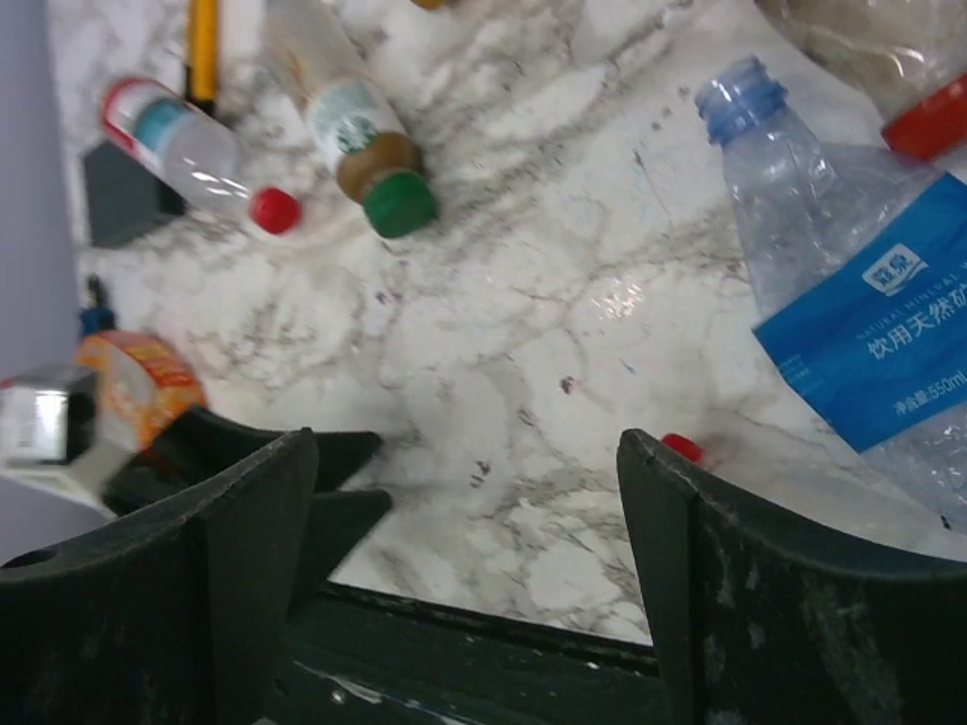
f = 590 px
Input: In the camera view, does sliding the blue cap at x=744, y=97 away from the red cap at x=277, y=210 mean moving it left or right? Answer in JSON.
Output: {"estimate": "right"}
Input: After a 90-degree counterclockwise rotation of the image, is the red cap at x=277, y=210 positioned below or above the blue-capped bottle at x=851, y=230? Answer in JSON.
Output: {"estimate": "below"}
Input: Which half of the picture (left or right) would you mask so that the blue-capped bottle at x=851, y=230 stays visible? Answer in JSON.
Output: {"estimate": "left"}
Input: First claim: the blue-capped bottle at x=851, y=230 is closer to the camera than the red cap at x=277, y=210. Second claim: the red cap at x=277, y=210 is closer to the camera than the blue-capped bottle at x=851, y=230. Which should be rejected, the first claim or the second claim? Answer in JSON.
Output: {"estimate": "the second claim"}
